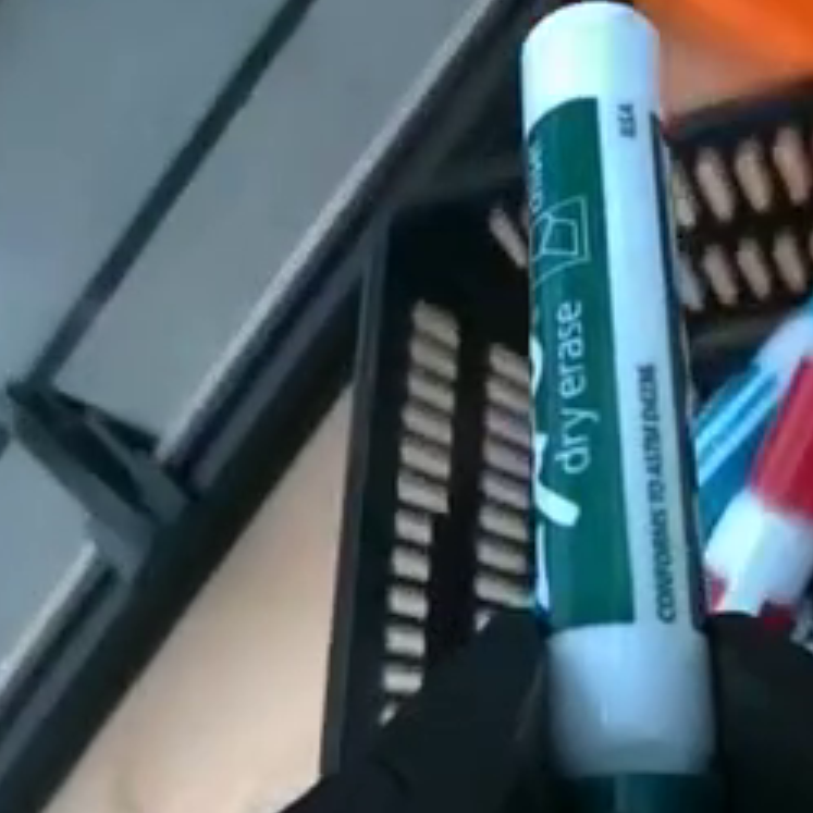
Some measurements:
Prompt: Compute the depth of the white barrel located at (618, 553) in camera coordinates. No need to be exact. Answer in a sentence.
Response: The range from the camera to the white barrel located at (618, 553) is 10 centimetres.

